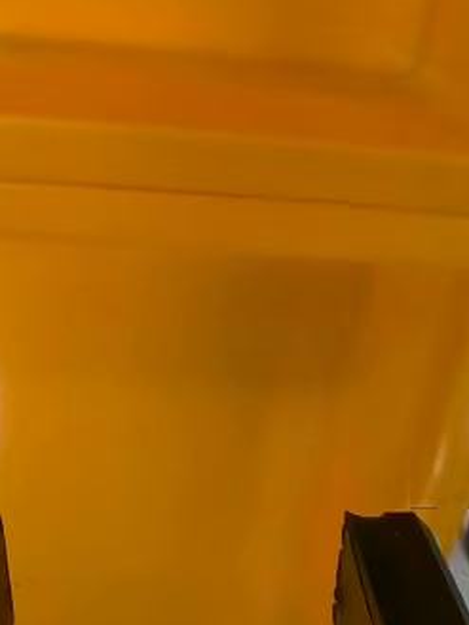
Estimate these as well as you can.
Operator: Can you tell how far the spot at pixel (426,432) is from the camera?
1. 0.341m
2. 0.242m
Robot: 2.
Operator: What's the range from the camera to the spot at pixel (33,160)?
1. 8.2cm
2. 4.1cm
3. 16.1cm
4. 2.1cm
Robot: 3.
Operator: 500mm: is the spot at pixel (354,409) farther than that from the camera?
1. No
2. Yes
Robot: 1.
